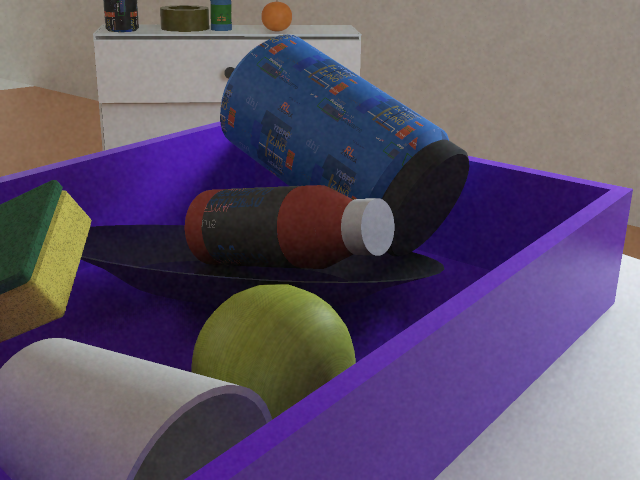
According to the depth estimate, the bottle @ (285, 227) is 44.7 centimeters from the camera.
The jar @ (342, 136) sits 48.2 centimeters from the camera.
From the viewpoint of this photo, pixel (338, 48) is 190.3 centimeters away.
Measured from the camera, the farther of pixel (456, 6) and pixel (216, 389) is pixel (456, 6).
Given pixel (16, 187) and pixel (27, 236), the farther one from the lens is pixel (16, 187).
